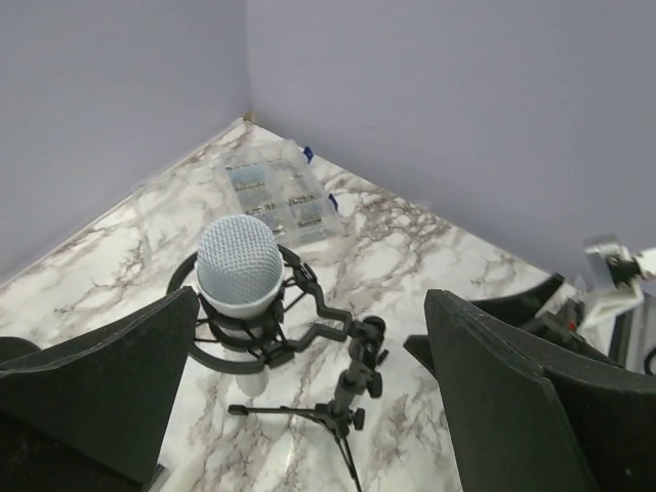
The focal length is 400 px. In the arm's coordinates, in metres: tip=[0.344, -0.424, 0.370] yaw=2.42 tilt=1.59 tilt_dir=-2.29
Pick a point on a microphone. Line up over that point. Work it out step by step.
Microphone: pixel (240, 271)
Going straight down, the gripper lands at: (291, 487)
Offset right in the image ~ -0.036 m
Offset up in the image ~ 0.043 m
Image right, in the arm's axes = (cos(yaw), sin(yaw)) = (cos(2.42), sin(2.42)) = (-0.751, 0.661)
Image up, in the arm's axes = (-sin(yaw), cos(yaw)) = (-0.661, -0.751)
Move = offset right * image right + offset up * image up = -0.036 * (-0.751, 0.661) + 0.043 * (-0.661, -0.751) = (-0.001, -0.056) m
Target = tip + move = (0.344, -0.424) + (-0.001, -0.056) = (0.343, -0.480) m
Distance to move = sqrt((-0.001)**2 + (-0.056)**2) = 0.056 m
Lined up already (within 0.02 m)? 0.056 >= 0.02, so no
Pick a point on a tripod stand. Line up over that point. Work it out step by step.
Tripod stand: pixel (335, 415)
Going straight down, the gripper lands at: (291, 487)
Offset right in the image ~ 0.038 m
Offset up in the image ~ 0.049 m
Image right, in the arm's axes = (cos(yaw), sin(yaw)) = (cos(2.42), sin(2.42)) = (-0.751, 0.661)
Image up, in the arm's axes = (-sin(yaw), cos(yaw)) = (-0.661, -0.751)
Move = offset right * image right + offset up * image up = 0.038 * (-0.751, 0.661) + 0.049 * (-0.661, -0.751) = (-0.061, -0.012) m
Target = tip + move = (0.344, -0.424) + (-0.061, -0.012) = (0.283, -0.436) m
Distance to move = sqrt((-0.061)**2 + (-0.012)**2) = 0.062 m
Lined up already (within 0.02 m)? 0.062 >= 0.02, so no
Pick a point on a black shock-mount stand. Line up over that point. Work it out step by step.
Black shock-mount stand: pixel (272, 349)
Going straight down, the gripper lands at: (291, 487)
Offset right in the image ~ -0.020 m
Offset up in the image ~ 0.030 m
Image right, in the arm's axes = (cos(yaw), sin(yaw)) = (cos(2.42), sin(2.42)) = (-0.751, 0.661)
Image up, in the arm's axes = (-sin(yaw), cos(yaw)) = (-0.661, -0.751)
Move = offset right * image right + offset up * image up = -0.020 * (-0.751, 0.661) + 0.030 * (-0.661, -0.751) = (-0.005, -0.036) m
Target = tip + move = (0.344, -0.424) + (-0.005, -0.036) = (0.339, -0.460) m
Distance to move = sqrt((-0.005)**2 + (-0.036)**2) = 0.036 m
Lined up already (within 0.02 m)? 0.036 >= 0.02, so no
